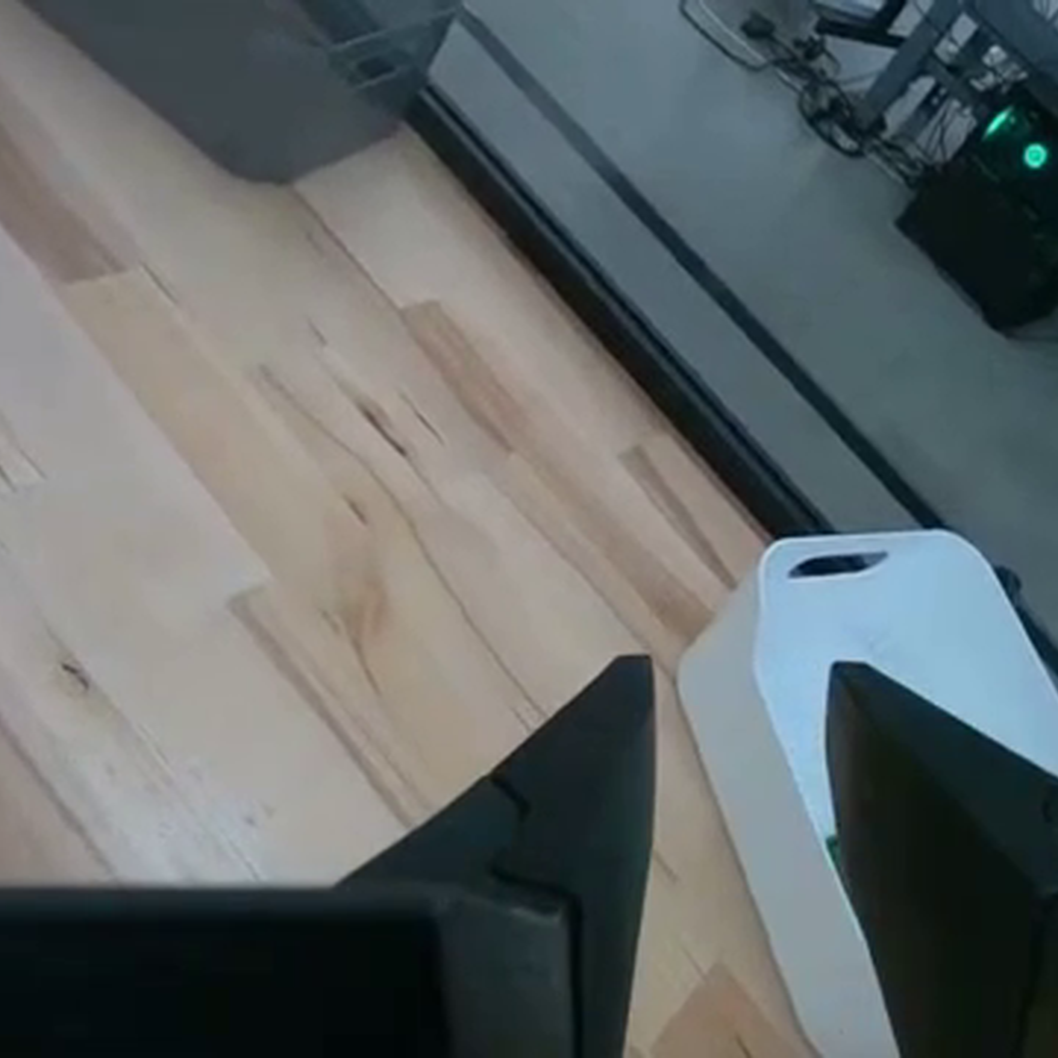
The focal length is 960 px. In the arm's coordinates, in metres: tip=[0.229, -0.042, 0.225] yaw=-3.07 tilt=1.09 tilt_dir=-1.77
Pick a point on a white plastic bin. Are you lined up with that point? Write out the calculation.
White plastic bin: at (891, 601)
Spot straight below the gripper: (306, 1045)
Offset right in the image ≈ 0.214 m
Offset up in the image ≈ 0.197 m
Image right, in the arm's axes = (cos(yaw), sin(yaw)) = (cos(-3.07), sin(-3.07)) = (-0.997, -0.072)
Image up, in the arm's axes = (-sin(yaw), cos(yaw)) = (0.072, -0.997)
Move = offset right × image right + offset up × image up = 0.214 × (-0.997, -0.072) + 0.197 × (0.072, -0.997) = (-0.199, -0.212) m
New position = tip + move = (0.229, -0.042) + (-0.199, -0.212) = (0.030, -0.254) m
Length of the move = √((-0.199)² + (-0.212)²) = 0.291 m
Lined up (within 0.02 m)? 0.291 ≥ 0.02, so no
